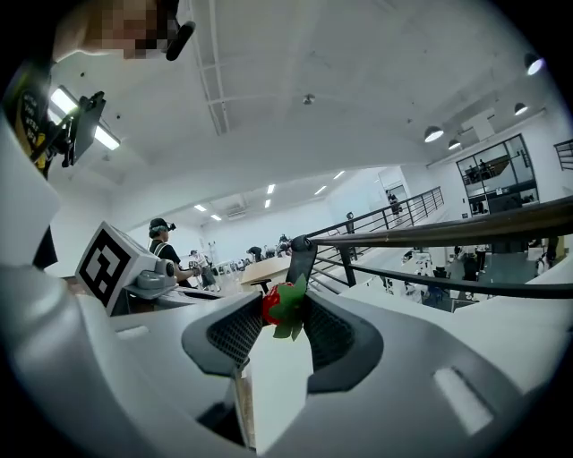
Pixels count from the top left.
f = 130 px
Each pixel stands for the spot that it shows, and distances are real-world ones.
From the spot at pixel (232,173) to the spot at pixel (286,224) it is 3.82m.
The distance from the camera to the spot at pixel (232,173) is 2.30m.
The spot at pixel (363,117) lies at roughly 2.86m from the camera.
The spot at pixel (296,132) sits 2.54m from the camera.
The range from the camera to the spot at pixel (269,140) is 2.43m.
